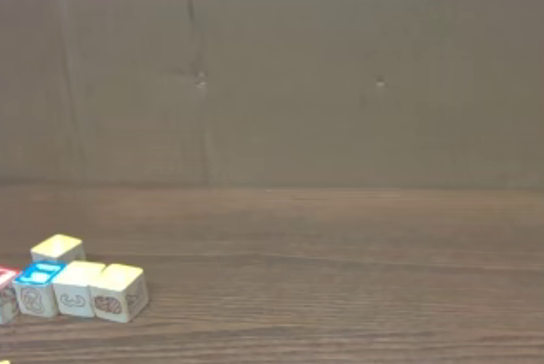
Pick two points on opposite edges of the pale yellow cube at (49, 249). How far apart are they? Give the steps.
True size ≈ 4.1 cm
Edge pixels: (31, 249), (83, 249)
Apparent size = 83 - 31 = 52 px
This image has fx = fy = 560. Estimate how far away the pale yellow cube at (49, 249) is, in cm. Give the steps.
Distance = focal length · true size / apparent size = 560 · 4.1 / 52 = 44.2 cm
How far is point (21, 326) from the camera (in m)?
0.42
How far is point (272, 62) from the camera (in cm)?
58.6
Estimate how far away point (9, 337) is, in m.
0.41
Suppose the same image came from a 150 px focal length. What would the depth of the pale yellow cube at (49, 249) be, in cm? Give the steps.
Distance = focal length · true size / apparent size = 150 · 4.1 / 52 = 11.8 cm
